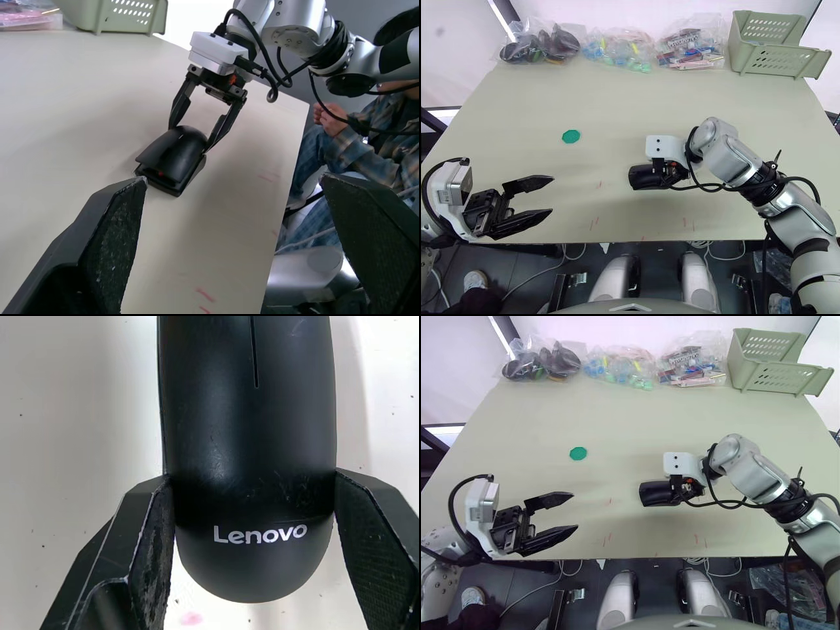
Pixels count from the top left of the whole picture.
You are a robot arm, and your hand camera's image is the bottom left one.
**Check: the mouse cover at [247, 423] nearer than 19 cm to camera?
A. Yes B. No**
A.

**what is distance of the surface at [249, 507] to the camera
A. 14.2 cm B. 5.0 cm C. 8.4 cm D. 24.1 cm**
C.

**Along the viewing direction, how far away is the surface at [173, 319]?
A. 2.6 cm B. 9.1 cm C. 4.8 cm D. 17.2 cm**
B.

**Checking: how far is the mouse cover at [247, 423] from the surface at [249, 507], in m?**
0.022 m.

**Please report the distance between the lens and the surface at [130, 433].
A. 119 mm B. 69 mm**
A.

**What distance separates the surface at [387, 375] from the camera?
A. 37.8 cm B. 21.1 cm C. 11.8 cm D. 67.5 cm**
C.

